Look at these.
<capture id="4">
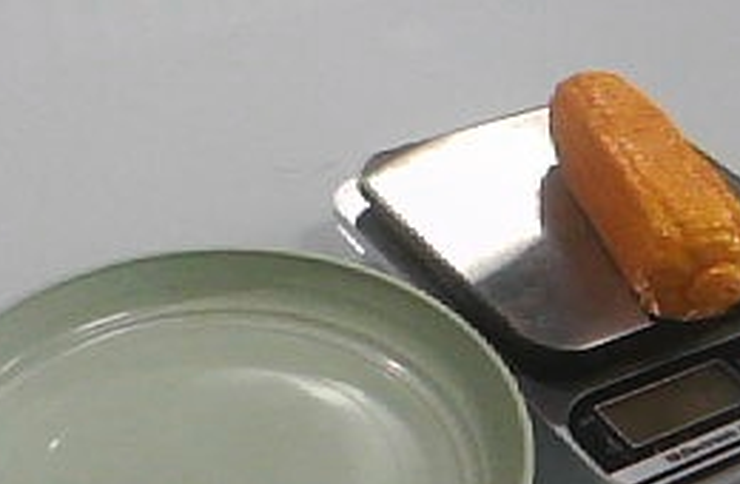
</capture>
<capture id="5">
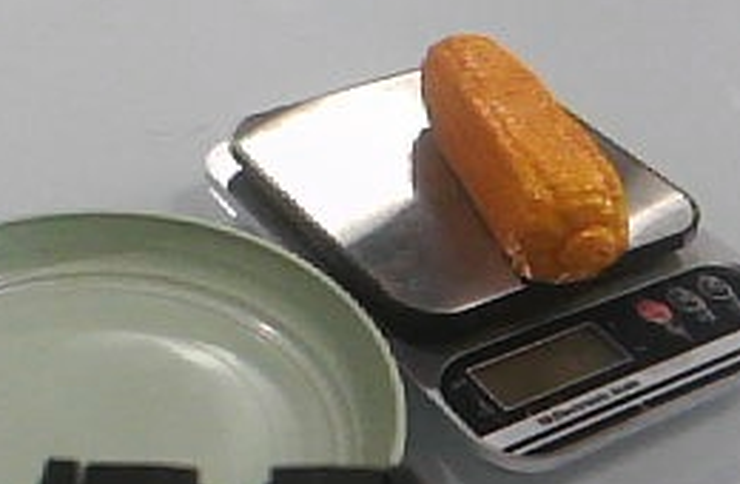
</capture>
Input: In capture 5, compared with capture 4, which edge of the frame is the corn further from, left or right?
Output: right
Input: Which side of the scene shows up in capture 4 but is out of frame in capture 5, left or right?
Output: left
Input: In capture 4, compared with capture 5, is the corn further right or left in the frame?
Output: right
